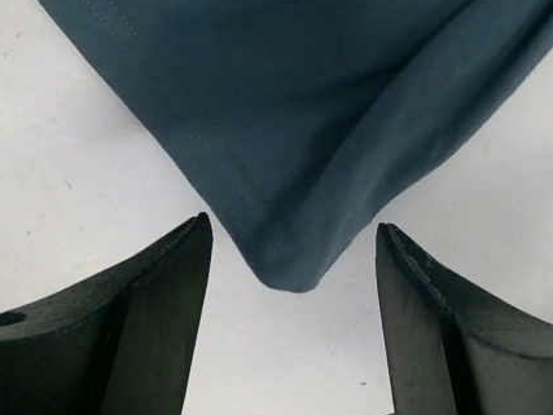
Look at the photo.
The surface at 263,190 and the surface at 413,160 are 6 cm apart.
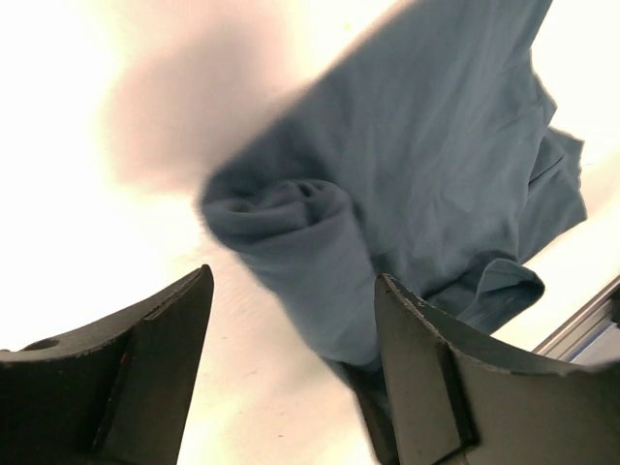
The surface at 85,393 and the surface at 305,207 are 14 cm apart.
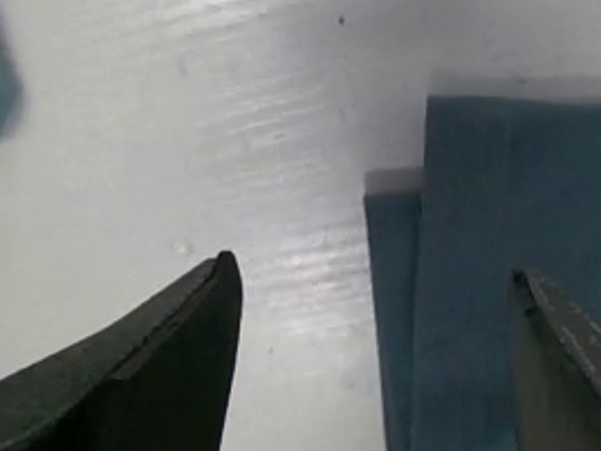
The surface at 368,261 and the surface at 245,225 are 4 cm apart.
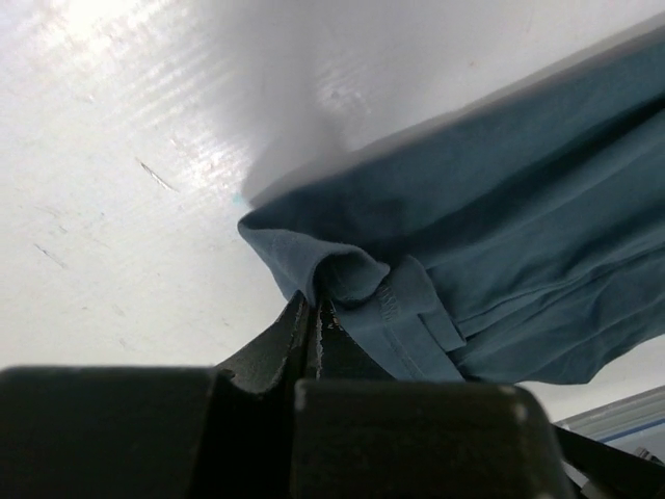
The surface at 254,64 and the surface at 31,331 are 18 cm apart.
